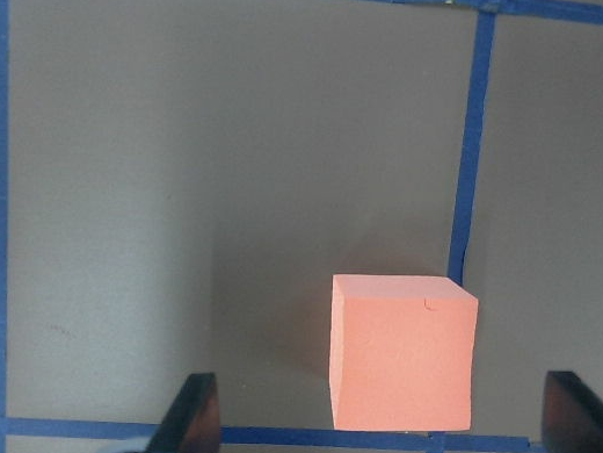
> Suppose you drive the end effector forward by 0.2m. Would you still come up short of the orange block at (x=401, y=329)? Format: JSON
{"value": false}
> So is the orange block at (x=401, y=329) left of the fingers, or right of them? Format: JSON
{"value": "right"}
